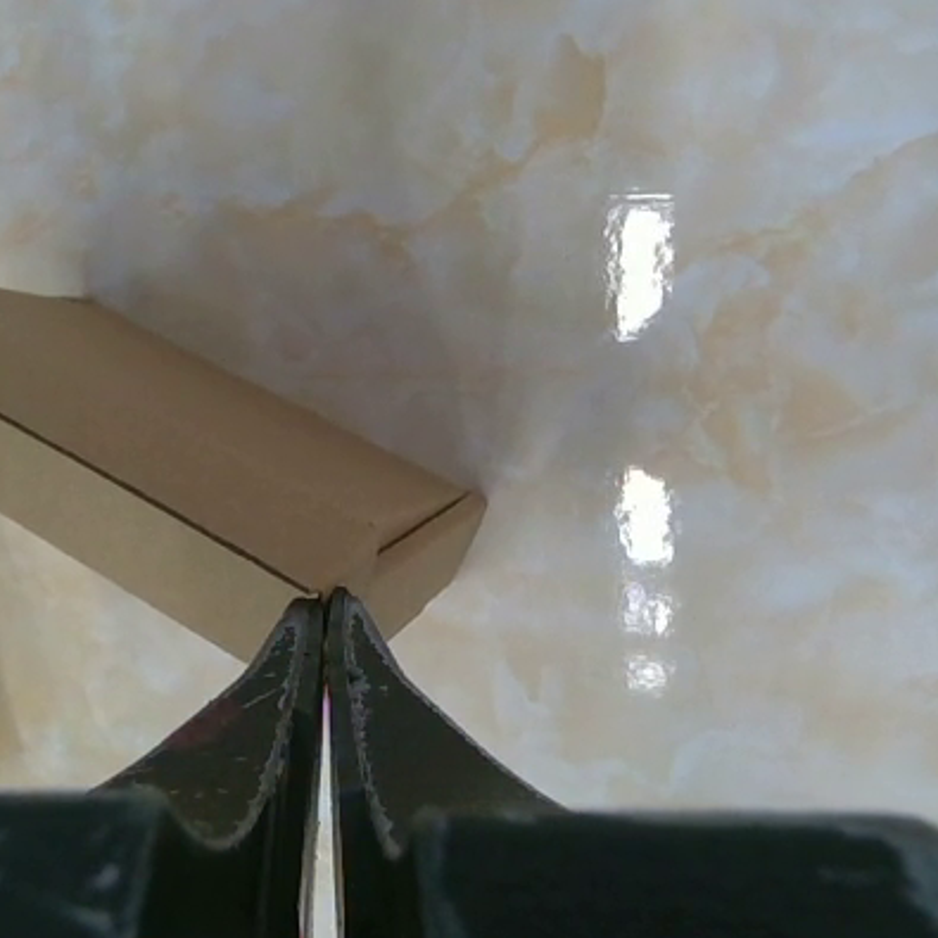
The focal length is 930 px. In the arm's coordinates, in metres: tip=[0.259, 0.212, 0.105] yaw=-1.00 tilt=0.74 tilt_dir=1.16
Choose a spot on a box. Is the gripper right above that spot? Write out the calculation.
Box: at (222, 502)
Spot straight below the gripper: (400, 558)
Error right in the image ≈ -0.027 m
Error up in the image ≈ 0.012 m
Image right, in the arm's axes = (cos(yaw), sin(yaw)) = (cos(-1.00), sin(-1.00)) = (0.540, -0.841)
Image up, in the arm's axes = (-sin(yaw), cos(yaw)) = (0.841, 0.540)
Move = error right · image right + error up · image up = -0.027 · (0.540, -0.841) + 0.012 · (0.841, 0.540) = (-0.004, 0.029) m
Goal = tip + move = (0.259, 0.212) + (-0.004, 0.029) = (0.255, 0.241) m
Distance to move = √((-0.004)² + 0.029²) = 0.029 m
Lined up (within 0.02 m)? 0.029 ≥ 0.02, so no
